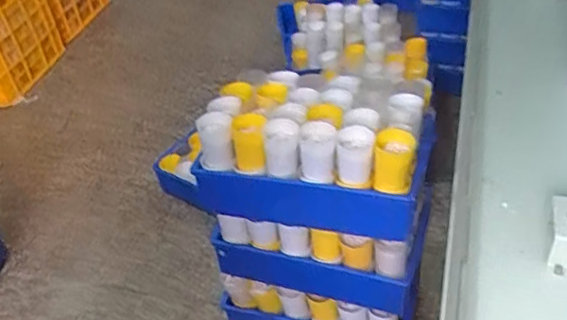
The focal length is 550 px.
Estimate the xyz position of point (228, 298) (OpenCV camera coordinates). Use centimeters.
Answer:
(-11.8, 29.5, 118.1)

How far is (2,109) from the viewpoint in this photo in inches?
77.83

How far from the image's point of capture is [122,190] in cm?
163.6

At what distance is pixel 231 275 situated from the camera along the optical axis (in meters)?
1.142

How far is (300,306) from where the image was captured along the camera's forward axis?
112.2 centimetres

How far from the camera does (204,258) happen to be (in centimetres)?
141.0

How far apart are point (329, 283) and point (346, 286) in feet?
0.107

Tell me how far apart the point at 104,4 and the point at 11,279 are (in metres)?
1.349

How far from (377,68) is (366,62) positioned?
0.109 metres

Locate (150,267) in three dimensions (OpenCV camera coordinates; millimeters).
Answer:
(-339, 274, 1417)

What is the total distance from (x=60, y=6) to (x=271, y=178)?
5.298ft

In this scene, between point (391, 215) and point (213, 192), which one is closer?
point (391, 215)

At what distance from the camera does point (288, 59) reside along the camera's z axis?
1.765 metres

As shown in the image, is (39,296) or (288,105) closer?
(288,105)

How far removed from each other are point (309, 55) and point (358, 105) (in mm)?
756

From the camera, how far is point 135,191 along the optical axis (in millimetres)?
1623

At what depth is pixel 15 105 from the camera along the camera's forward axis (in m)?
1.983

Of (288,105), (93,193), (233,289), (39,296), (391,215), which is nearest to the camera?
(391,215)

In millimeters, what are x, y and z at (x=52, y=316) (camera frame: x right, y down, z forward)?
(-554, 375, 1328)

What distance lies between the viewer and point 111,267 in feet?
4.688

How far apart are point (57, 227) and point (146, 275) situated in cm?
33.8

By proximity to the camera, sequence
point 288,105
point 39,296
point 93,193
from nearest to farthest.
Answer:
point 288,105 < point 39,296 < point 93,193

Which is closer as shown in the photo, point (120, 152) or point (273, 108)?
point (273, 108)
